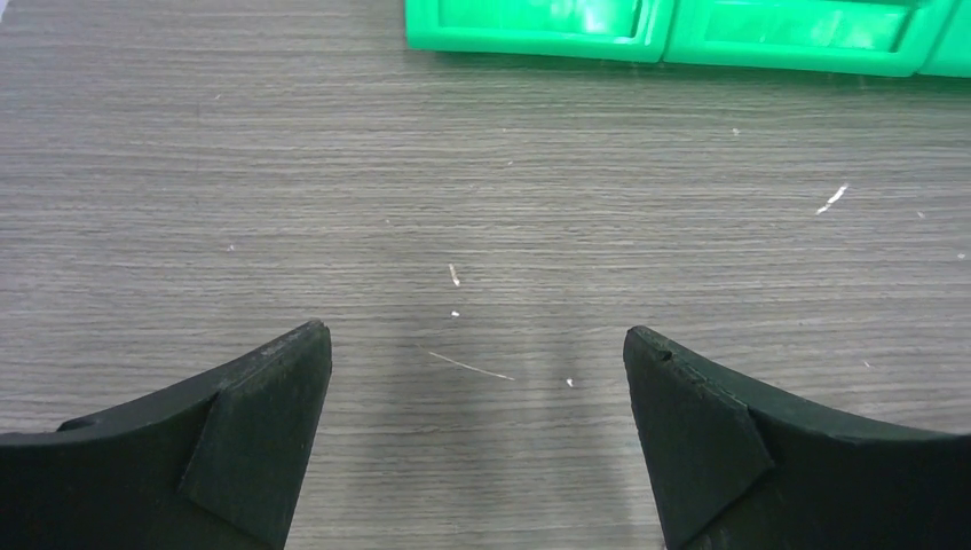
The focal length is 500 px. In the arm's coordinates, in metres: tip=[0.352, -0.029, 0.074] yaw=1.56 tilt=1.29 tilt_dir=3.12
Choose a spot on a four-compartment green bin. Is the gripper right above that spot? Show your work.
Four-compartment green bin: at (887, 37)
Where the gripper would land: (476, 379)
Offset right in the picture ~ 0.189 m
Offset up in the picture ~ 0.149 m
Picture right, in the arm's axes = (cos(yaw), sin(yaw)) = (cos(1.56), sin(1.56)) = (0.011, 1.000)
Picture up, in the arm's axes = (-sin(yaw), cos(yaw)) = (-1.000, 0.011)
Move = offset right * picture right + offset up * picture up = 0.189 * (0.011, 1.000) + 0.149 * (-1.000, 0.011) = (-0.147, 0.191) m
Target = tip + move = (0.352, -0.029) + (-0.147, 0.191) = (0.205, 0.162) m
Distance to move = sqrt((-0.147)**2 + 0.191**2) = 0.241 m
Lined up (within 0.02 m)? 0.241 >= 0.02, so no
